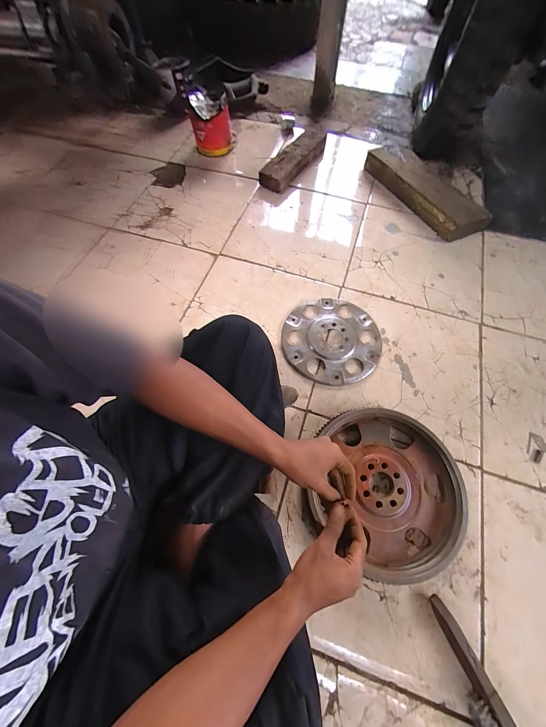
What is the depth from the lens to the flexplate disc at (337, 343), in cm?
71.3
